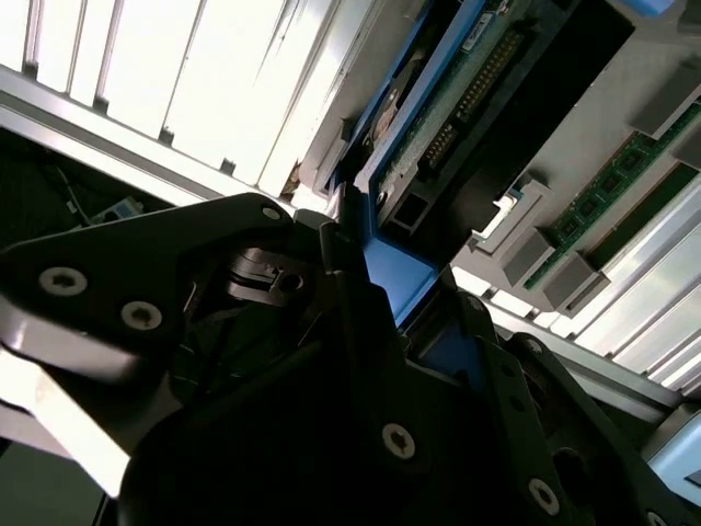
Say the depth of the point at (68,118).
A: 0.41 metres
B: 0.25 metres
B
Which object, the point at (647,453) or the disk near (460,110), has more distance to the camera?
A: the point at (647,453)
B: the disk near (460,110)
A
I need to know which of the point at (567,399) and the point at (671,349) is farther from the camera.
A: the point at (671,349)
B: the point at (567,399)
A
I'm checking: the point at (556,454) further than 0.04 metres from the camera?
A: Yes
B: No
A
Can you tell how far the point at (552,401) is from the camera?
A: 0.11 metres
B: 0.16 metres
C: 0.07 metres
A
What's the depth to the point at (365,48)?
A: 0.35 metres
B: 0.23 metres
B
